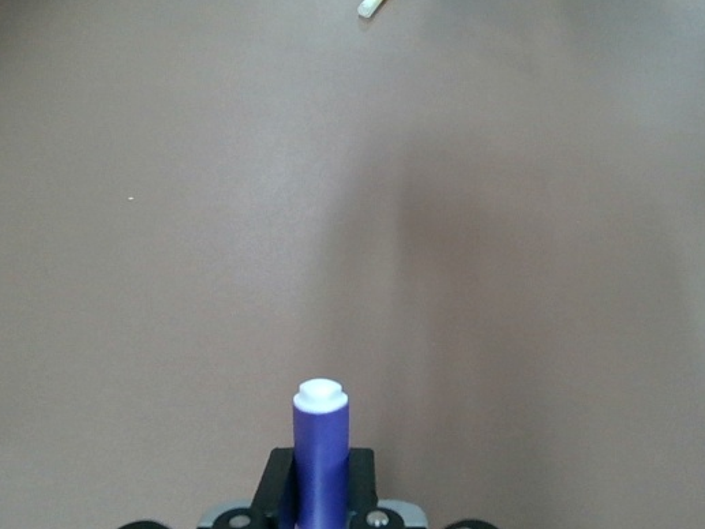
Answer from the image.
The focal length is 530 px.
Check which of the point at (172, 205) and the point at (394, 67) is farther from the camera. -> The point at (394, 67).
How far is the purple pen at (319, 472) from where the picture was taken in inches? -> 5.5 in.
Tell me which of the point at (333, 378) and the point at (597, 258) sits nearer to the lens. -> The point at (333, 378).
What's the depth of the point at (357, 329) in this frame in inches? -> 13.8 in.
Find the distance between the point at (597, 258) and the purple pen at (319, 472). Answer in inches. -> 13.4 in.
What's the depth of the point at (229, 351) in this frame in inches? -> 13.0 in.
